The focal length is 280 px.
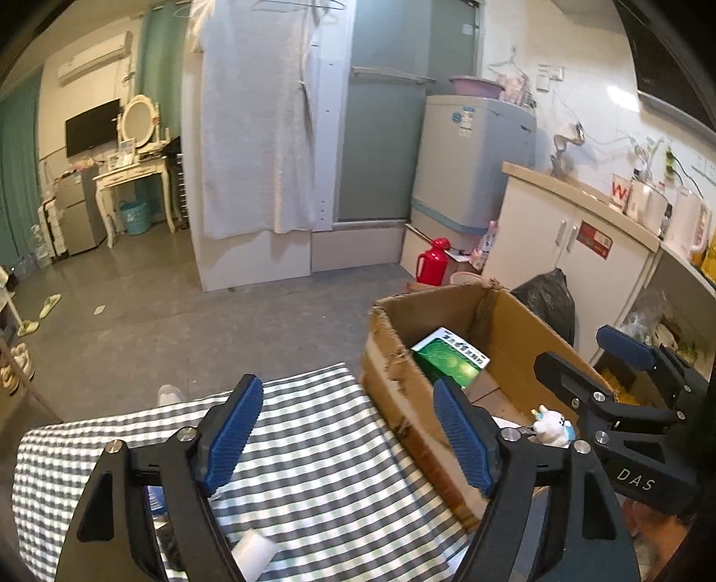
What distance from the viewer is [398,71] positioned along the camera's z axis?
1.041 m

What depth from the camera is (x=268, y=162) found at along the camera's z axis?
107.4 centimetres

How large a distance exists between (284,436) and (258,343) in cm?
87.4

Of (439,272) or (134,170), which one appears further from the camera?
(134,170)

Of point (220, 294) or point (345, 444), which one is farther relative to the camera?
point (220, 294)

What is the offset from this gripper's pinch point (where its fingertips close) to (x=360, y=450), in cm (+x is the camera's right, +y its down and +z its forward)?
(1.4, 12.0, 14.0)

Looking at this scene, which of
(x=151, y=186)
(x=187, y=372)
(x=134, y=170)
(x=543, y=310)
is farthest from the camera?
(x=151, y=186)

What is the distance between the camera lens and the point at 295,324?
1211mm

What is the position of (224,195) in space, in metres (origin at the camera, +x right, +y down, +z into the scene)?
(-0.544, -0.494, 1.070)

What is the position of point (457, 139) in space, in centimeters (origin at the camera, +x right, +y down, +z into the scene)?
(50.7, -77.3, 102.9)

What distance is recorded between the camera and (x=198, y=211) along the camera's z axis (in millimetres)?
1086

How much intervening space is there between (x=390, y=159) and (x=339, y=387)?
1.385 m

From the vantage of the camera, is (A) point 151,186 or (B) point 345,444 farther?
(A) point 151,186

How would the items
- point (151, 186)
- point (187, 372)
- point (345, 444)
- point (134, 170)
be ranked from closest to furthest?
point (345, 444)
point (187, 372)
point (134, 170)
point (151, 186)

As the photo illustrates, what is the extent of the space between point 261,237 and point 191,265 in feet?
2.165

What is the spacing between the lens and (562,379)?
0.328 feet

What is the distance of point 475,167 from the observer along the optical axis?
0.992 metres

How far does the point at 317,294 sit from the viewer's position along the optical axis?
4.628 feet

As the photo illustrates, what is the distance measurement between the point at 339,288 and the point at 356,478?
1258 millimetres

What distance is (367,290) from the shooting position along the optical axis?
4.874 feet

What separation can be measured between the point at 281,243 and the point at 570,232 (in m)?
1.319

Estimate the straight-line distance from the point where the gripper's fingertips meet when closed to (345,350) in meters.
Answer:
0.995

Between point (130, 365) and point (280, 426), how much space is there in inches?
41.75

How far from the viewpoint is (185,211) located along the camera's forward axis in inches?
81.66

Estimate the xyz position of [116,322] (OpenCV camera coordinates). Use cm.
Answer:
(-123.8, 8.2, 109.5)

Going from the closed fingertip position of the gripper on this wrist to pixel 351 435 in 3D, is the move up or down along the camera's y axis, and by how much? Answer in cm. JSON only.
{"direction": "down", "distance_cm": 10.8}

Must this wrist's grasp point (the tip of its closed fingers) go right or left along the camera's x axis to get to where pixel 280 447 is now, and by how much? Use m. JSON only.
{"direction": "left", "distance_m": 0.072}
